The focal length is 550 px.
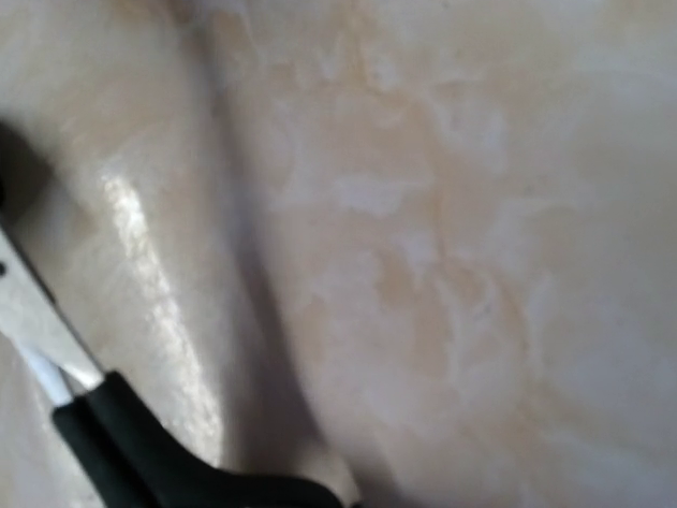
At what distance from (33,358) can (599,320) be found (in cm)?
9.6

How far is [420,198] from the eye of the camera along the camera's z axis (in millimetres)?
96

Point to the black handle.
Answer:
(155, 467)

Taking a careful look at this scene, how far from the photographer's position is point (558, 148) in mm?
88

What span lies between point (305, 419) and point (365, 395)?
13 mm

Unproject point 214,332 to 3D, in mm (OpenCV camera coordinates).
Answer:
(-25, 16, 108)

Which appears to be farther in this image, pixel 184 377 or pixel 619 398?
pixel 184 377

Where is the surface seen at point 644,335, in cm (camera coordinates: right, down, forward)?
(4.9, 1.3, 8.1)

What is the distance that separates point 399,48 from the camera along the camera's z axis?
0.098 m

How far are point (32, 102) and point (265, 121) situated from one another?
0.074 metres

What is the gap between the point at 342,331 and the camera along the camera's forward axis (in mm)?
99

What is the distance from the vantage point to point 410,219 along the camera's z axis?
0.315ft

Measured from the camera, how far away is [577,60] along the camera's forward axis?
0.286 feet

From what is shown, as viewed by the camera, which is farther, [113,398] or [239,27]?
[239,27]

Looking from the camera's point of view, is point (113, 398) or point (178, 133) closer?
point (113, 398)

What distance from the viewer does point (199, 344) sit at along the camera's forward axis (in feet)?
0.359

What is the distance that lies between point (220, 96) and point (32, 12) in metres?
0.076

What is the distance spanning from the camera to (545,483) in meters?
0.085
